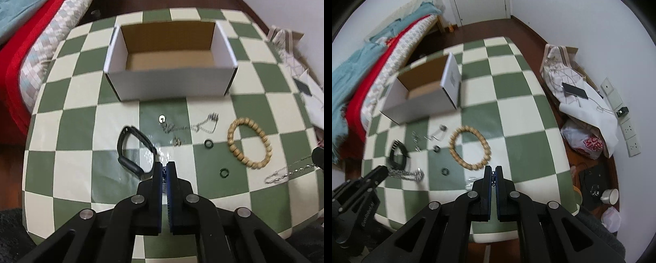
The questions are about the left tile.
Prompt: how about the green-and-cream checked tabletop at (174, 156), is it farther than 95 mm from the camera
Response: yes

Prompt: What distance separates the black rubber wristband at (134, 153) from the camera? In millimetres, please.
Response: Estimated at 226 mm.

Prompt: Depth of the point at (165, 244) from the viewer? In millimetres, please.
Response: Somewhere near 178 mm.

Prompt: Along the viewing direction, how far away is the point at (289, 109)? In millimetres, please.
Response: Depth: 233 mm.

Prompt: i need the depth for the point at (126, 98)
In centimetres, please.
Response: About 25.1 cm.

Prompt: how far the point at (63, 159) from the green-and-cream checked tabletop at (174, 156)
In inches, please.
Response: It comes to 6.9 in.

